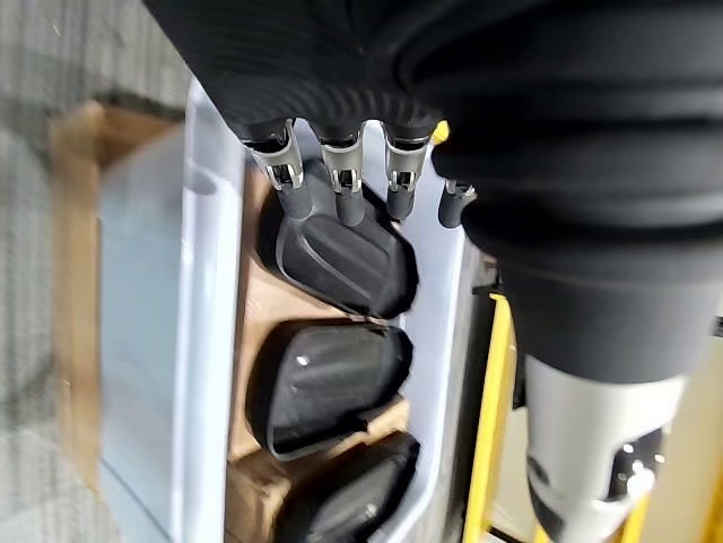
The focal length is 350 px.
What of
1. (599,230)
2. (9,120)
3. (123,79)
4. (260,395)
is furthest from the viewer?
(123,79)

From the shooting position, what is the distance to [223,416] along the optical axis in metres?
0.211

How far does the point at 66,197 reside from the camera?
1.319 feet

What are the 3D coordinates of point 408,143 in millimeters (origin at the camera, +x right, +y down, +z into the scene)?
(15, -55, 130)

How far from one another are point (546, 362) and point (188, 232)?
7.57 inches

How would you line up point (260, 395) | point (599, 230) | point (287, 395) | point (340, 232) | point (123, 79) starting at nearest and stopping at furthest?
point (599, 230) → point (260, 395) → point (287, 395) → point (340, 232) → point (123, 79)

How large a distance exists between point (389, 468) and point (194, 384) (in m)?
0.320

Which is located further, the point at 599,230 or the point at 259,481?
the point at 259,481

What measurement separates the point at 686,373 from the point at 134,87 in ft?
2.161

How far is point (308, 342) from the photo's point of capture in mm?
352

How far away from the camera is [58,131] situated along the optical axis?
408 millimetres

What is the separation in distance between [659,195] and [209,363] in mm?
210

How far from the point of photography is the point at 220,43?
0.069 metres

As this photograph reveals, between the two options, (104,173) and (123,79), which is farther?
(123,79)

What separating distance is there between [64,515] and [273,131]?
0.705 meters

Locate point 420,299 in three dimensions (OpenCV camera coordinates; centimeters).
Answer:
(7.6, 1.1, 51.6)

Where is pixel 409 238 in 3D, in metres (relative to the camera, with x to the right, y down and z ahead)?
(0.057, -0.076, 0.500)

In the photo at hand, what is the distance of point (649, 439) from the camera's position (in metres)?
0.060

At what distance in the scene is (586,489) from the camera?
2.60 inches

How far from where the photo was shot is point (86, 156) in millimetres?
364

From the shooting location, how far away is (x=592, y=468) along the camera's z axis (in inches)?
2.53

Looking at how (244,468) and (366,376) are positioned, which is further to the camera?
(366,376)

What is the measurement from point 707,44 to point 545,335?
43 mm
